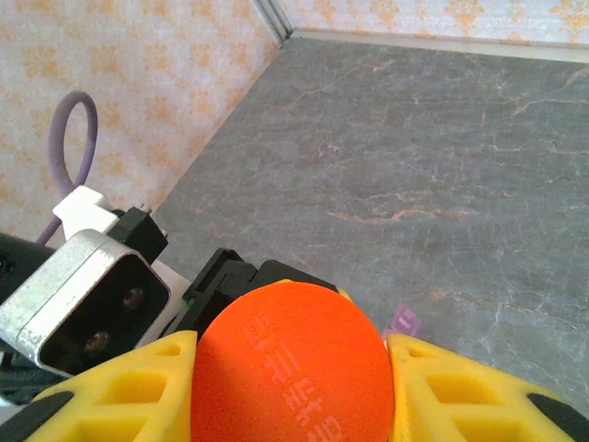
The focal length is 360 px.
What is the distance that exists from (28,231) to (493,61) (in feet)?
2.68

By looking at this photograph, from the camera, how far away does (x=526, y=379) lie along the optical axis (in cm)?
32.3

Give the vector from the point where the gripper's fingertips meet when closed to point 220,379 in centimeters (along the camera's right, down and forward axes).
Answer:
(-1.7, -0.1, -1.7)

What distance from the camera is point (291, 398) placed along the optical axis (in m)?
0.07

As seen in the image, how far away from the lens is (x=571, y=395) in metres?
0.30

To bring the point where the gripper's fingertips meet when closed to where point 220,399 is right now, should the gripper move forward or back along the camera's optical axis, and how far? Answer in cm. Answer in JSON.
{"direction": "back", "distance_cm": 1.9}

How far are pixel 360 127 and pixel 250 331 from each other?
1.712 ft

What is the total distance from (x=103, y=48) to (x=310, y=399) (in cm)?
72.4

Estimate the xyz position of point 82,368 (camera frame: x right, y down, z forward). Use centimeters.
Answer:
(-7.0, 4.9, 11.6)

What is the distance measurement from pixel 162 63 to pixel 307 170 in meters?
0.38

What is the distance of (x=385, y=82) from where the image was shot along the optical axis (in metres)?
0.58

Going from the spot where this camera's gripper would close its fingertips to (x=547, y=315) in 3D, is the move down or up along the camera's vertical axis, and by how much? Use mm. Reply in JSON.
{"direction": "down", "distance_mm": 57}

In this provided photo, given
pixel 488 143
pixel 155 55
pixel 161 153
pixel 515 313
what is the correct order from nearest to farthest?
pixel 515 313 → pixel 488 143 → pixel 155 55 → pixel 161 153

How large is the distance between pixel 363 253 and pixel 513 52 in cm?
35.8

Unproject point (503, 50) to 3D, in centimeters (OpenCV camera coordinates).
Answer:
(29.4, -24.0, 51.0)

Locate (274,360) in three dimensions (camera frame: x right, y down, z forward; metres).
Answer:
(-0.005, 0.031, 0.078)

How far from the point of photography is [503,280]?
0.37 metres

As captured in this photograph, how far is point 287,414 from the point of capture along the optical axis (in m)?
0.07

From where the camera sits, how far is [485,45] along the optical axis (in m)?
0.53

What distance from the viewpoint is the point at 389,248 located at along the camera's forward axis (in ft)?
1.46

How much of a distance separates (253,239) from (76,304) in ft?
1.48

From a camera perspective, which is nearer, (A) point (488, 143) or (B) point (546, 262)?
(B) point (546, 262)

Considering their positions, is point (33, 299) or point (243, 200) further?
point (243, 200)

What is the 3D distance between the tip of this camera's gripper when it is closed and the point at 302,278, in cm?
6.9

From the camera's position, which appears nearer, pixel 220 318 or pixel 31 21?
pixel 220 318

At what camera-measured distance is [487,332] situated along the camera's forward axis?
1.163ft

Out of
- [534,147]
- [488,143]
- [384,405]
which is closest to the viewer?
[384,405]
